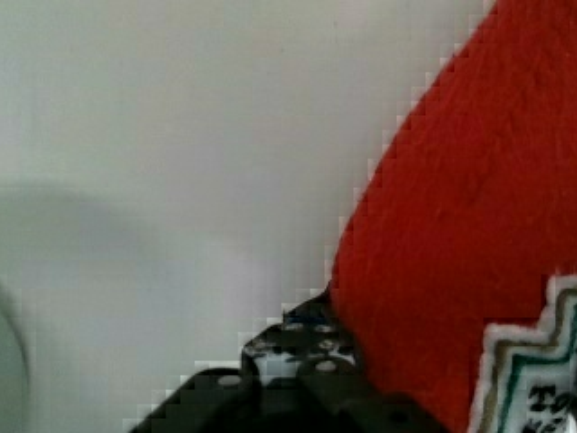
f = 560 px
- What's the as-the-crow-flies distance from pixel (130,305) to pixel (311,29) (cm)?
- about 10.2 cm
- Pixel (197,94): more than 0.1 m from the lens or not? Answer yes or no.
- yes
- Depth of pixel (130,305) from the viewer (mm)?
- about 173 mm
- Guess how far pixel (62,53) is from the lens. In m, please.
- about 0.178 m
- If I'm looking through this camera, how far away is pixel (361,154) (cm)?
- about 17.4 cm
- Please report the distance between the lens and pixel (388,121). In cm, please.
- about 17.6 cm
